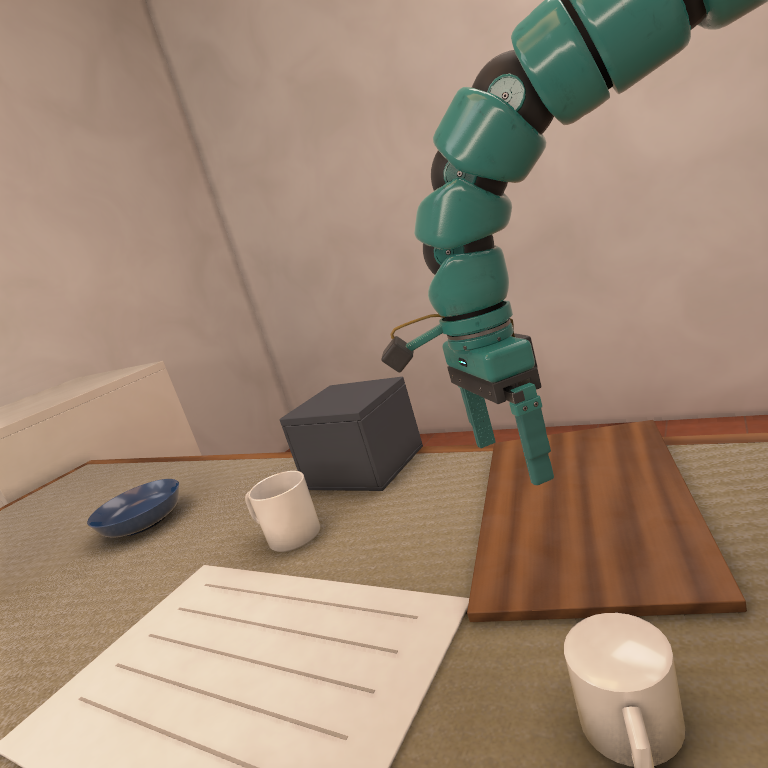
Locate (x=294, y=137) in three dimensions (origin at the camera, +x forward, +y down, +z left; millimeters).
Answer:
(2847, -1312, 476)

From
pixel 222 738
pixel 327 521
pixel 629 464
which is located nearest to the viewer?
pixel 222 738

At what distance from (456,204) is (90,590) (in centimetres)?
85.4

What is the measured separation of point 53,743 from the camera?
574 mm

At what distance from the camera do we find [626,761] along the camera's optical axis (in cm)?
38.9

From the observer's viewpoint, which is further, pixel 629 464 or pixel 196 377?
pixel 196 377

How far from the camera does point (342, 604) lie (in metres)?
0.658

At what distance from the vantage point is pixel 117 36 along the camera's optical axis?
280.4 centimetres

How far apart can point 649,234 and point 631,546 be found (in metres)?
2.007

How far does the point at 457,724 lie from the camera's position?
465 mm

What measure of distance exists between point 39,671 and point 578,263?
234.8 cm

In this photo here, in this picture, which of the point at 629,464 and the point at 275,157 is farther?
the point at 275,157

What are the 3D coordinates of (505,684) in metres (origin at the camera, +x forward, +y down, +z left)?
(0.490, 0.275, -0.111)

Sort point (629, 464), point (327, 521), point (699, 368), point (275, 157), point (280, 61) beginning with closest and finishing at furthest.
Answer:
point (629, 464), point (327, 521), point (699, 368), point (280, 61), point (275, 157)

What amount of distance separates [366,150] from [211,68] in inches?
41.42

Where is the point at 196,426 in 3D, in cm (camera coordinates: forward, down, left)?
(297.9, 23.7, 104.5)

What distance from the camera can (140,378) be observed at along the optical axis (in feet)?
6.245

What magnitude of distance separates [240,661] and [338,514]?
1.013ft

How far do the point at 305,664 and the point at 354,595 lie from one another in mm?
109

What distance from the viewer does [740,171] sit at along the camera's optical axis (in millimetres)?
2016

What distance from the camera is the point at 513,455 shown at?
0.884 meters

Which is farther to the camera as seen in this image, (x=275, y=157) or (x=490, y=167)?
(x=275, y=157)

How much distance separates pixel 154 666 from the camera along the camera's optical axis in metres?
0.647
